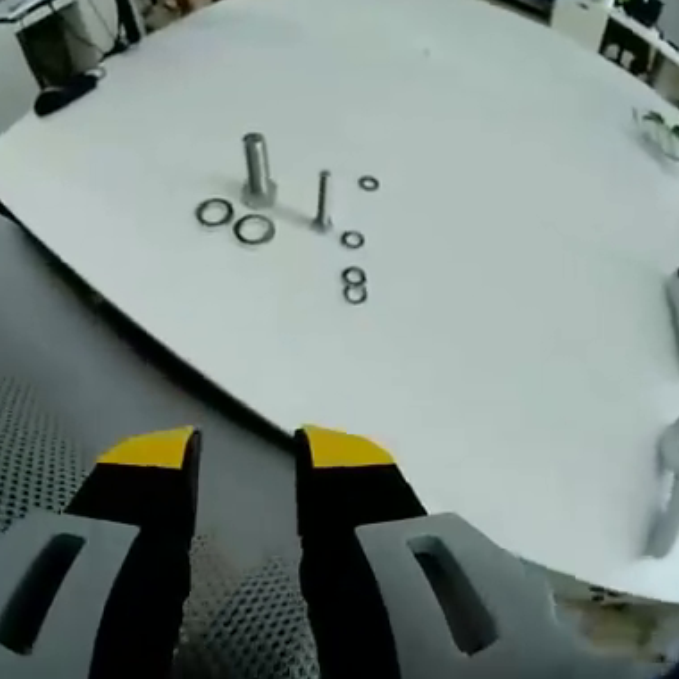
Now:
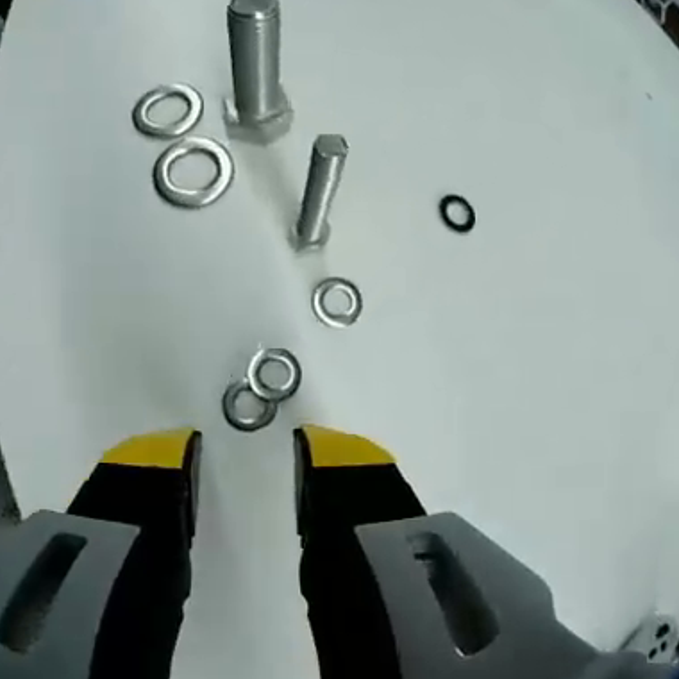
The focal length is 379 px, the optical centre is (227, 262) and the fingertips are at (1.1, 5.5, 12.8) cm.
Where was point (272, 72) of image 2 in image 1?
[265, 167]
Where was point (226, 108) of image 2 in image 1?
[241, 197]
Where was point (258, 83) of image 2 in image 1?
[261, 176]
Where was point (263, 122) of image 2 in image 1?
[267, 194]
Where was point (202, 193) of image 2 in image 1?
[266, 235]
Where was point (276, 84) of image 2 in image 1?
[267, 173]
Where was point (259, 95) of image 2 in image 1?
[262, 182]
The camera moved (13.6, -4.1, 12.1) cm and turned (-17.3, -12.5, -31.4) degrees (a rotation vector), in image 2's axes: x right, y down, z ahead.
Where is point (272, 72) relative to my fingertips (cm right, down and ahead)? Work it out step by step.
Match in image 1: (265, 167)
Lens distortion: large, but it has little effect on this depth
With the camera's turn undone = (265, 167) rotated by (17.3, 12.5, 31.4) degrees = (447, 93)
Parallax in x = 447 - 272 = 175 px
Pixels from centre = 447 - 227 = 220 px
Depth = (focal length * move right - pixels from centre * move ahead) / parallax = (379 * 13.6 - 220 * 12.1) / 175 = (5154.4 - 2662) / 175 = 2492.4 / 175 = 14.2 cm
Right of the camera: about 1.9 cm
Down from the camera: about -7.9 cm
From the fingertips = (right, down, depth) - fingertips = (1.9, -7.9, 14.2) - (1.1, 5.5, 12.8) = (0.8, -13.4, 1.4) cm
If I closed now, would that point be between the fingertips? no
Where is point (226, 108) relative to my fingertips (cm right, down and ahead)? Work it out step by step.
Match in image 1: (241, 197)
Lens distortion: small
With the camera's turn undone = (241, 197) rotated by (17.3, 12.5, 31.4) degrees = (399, 113)
Parallax in x = 399 - 226 = 173 px
Pixels from centre = 399 - 227 = 172 px
Depth = (focal length * move right - pixels from centre * move ahead) / parallax = (379 * 13.6 - 172 * 12.1) / 173 = (5154.4 - 2081.2) / 173 = 3073.2 / 173 = 17.8 cm
Right of the camera: about -0.1 cm
Down from the camera: about -7.7 cm
From the fingertips = (right, down, depth) - fingertips = (-0.1, -7.7, 17.8) - (1.1, 5.5, 12.8) = (-1.2, -13.2, 5.0) cm
If I closed now, would that point be between the fingertips? no
